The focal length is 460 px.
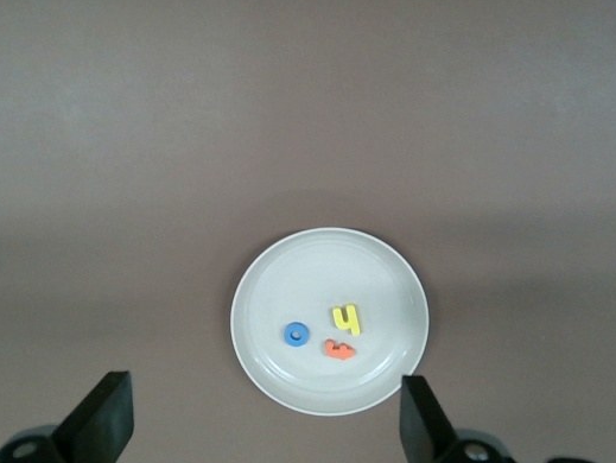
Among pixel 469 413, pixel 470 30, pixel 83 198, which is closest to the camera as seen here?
pixel 470 30

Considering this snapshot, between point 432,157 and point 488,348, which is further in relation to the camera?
point 488,348

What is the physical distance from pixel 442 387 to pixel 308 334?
6.19 inches

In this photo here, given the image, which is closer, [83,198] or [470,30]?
[470,30]

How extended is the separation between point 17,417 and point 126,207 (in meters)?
0.277

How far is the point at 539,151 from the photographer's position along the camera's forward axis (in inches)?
17.89

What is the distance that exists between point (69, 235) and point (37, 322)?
0.105 metres

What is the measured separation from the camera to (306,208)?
468 mm

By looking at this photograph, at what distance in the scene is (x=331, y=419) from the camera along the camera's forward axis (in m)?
0.508

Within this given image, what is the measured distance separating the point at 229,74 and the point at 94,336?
314 mm

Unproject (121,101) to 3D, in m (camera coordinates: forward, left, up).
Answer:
(0.449, 0.186, 0.130)

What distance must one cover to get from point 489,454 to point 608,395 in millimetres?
500

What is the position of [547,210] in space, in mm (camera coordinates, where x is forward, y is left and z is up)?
(465, -242, 21)

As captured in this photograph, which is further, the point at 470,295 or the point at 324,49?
the point at 470,295

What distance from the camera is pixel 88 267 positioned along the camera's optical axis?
48.1 cm

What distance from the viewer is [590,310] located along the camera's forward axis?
1.583ft

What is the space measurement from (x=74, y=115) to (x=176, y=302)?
0.710 feet

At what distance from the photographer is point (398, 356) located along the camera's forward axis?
484mm

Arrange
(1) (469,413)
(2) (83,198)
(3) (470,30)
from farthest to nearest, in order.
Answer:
(1) (469,413) → (2) (83,198) → (3) (470,30)

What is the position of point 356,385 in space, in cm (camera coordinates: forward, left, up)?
(49.3, -5.1, -16.3)

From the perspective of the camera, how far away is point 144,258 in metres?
0.479

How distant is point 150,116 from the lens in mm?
452

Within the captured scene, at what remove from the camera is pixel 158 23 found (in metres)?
0.436
